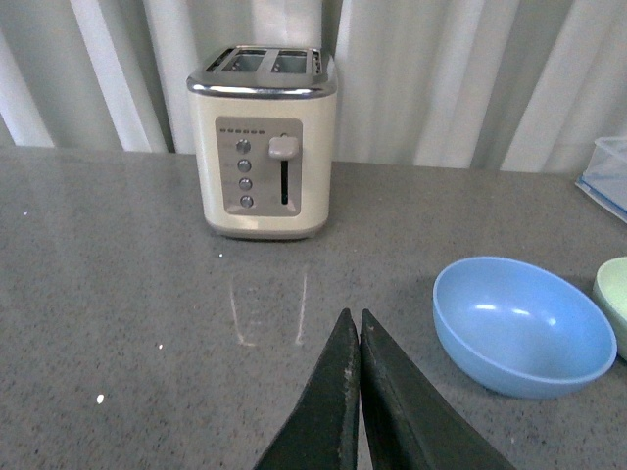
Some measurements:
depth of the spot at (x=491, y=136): 27.1 inches.
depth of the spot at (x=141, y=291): 16.0 inches.
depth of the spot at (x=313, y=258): 18.4 inches.
